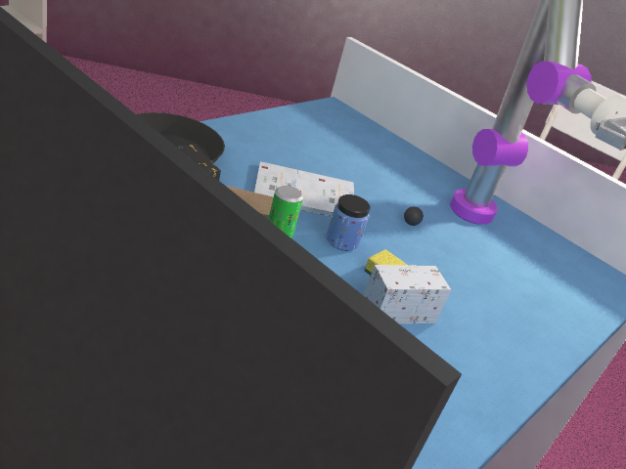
What's the camera's distance to the book at (310,184) (feet)? Answer: 4.8 feet, roughly.
What's the camera's distance to the box at (408,292) (feet)? Answer: 3.6 feet, roughly.
What's the camera's distance to the jar at (348,222) (feet)? Answer: 4.1 feet, roughly.
